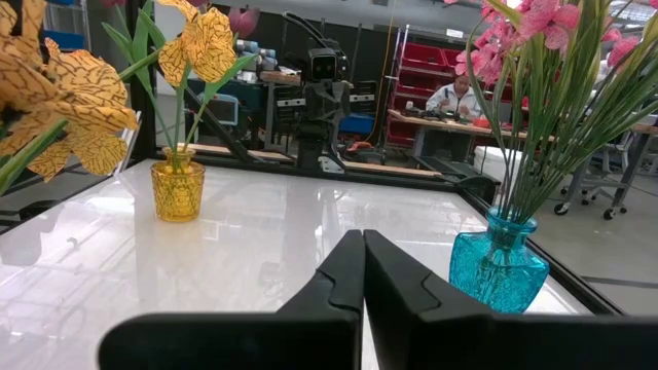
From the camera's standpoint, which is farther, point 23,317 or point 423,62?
point 423,62

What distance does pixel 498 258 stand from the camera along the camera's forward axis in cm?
31.2

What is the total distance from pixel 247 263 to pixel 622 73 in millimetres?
398

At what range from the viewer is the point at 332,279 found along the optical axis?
0.232ft

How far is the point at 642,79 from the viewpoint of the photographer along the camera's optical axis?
24.0cm

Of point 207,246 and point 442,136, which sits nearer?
point 207,246

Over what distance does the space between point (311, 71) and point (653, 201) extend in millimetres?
5668

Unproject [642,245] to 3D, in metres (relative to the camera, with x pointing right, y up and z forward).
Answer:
(2.763, -0.522, 2.914)

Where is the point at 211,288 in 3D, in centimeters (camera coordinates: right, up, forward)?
(-12.9, -11.0, 35.6)

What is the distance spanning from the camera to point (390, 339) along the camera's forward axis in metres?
0.073

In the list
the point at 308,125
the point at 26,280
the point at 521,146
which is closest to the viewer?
the point at 521,146

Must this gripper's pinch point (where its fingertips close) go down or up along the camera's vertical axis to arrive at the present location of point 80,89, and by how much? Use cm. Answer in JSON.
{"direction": "up", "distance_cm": 3.9}

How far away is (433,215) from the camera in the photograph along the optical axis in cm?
64.3

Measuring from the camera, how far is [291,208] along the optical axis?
0.584 metres

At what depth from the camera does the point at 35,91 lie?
60mm

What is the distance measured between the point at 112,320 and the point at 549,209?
410.7 centimetres

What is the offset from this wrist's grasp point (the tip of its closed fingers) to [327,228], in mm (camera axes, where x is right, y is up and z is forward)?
(-15, -49, 421)

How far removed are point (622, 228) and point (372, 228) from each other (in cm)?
391.6

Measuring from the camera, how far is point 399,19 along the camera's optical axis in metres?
4.452

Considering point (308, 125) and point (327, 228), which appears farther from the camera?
point (308, 125)

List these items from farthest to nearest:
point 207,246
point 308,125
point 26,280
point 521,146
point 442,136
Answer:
point 442,136 → point 308,125 → point 207,246 → point 26,280 → point 521,146

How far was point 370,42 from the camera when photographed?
4.492m

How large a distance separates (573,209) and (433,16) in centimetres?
294.7

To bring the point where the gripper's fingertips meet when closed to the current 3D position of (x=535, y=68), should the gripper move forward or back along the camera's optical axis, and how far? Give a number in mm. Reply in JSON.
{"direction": "forward", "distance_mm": 128}

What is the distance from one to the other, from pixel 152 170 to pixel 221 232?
0.131 meters

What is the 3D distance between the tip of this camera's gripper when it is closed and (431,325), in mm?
56

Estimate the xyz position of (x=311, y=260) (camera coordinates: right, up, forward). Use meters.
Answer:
(-0.026, -0.097, 0.436)
